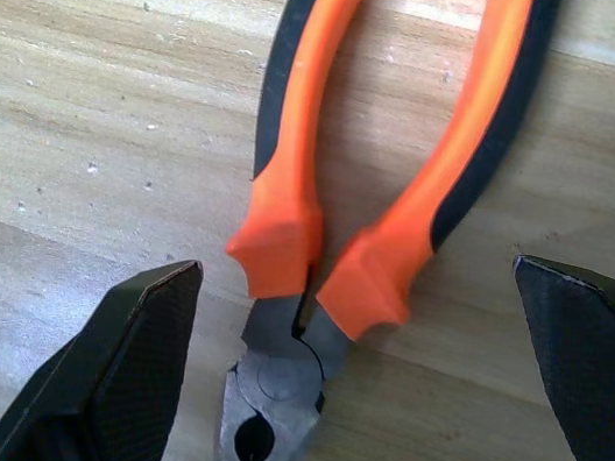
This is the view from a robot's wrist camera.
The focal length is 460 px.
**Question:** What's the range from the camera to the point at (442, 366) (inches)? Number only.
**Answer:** 4.3

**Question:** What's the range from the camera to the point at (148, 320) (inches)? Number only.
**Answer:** 2.8

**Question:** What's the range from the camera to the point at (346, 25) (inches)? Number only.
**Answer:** 4.0

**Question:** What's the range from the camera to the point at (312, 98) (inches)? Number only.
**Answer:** 3.9

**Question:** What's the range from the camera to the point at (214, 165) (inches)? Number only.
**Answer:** 4.7

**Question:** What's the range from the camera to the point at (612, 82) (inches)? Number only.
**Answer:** 4.0

